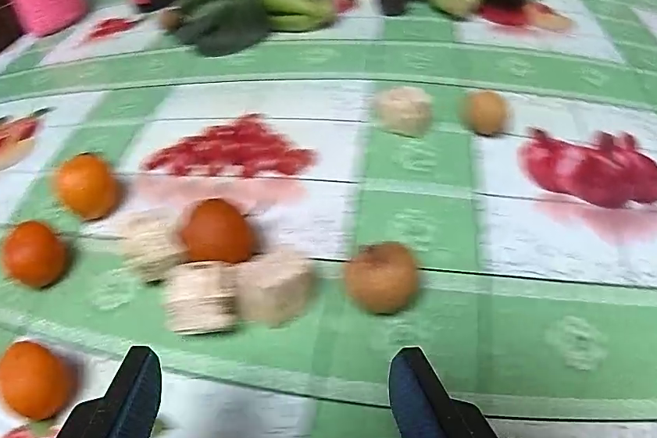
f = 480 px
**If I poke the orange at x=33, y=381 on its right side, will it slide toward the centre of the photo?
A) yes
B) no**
B

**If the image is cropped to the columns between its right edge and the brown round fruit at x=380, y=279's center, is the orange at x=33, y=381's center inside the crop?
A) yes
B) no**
B

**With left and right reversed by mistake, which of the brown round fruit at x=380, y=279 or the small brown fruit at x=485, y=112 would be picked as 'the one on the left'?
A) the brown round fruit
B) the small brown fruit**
B

